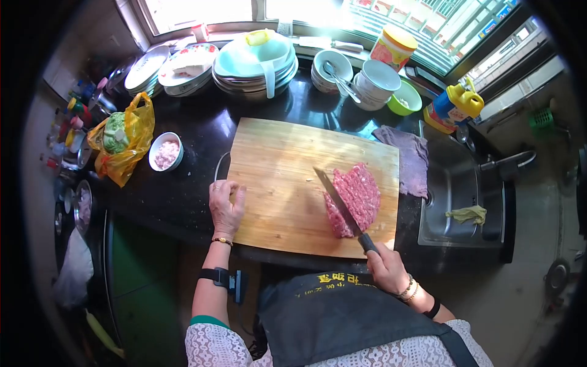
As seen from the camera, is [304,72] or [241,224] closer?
[241,224]

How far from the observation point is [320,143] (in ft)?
1.492

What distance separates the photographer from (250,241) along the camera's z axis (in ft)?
1.320

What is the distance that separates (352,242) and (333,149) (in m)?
0.232

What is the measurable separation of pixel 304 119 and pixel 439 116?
512 millimetres

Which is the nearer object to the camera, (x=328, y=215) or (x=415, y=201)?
(x=328, y=215)

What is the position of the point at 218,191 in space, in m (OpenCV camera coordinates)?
(-0.155, 0.015, 0.369)

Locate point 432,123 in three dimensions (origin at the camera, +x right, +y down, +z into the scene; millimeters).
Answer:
(494, -225, 511)

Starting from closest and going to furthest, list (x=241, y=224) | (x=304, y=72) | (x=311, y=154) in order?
(x=241, y=224) → (x=311, y=154) → (x=304, y=72)

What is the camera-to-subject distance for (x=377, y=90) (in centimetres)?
39.8

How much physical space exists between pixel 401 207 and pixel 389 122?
10.88 inches

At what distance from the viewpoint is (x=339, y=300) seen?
0.218m

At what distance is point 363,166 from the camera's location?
0.446 meters

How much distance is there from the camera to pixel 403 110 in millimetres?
468

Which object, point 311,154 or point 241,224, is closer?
point 241,224

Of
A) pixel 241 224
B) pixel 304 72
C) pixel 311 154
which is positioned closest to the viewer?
pixel 241 224

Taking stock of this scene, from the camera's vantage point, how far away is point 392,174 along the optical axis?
45.4 cm

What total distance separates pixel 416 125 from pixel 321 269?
552 millimetres

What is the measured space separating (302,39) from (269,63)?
0.698 ft

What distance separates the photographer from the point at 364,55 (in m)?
0.460

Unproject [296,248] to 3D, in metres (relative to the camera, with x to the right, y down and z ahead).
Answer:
(0.005, 0.144, 0.402)

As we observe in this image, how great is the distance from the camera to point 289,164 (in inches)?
17.42

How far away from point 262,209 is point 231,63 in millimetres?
371
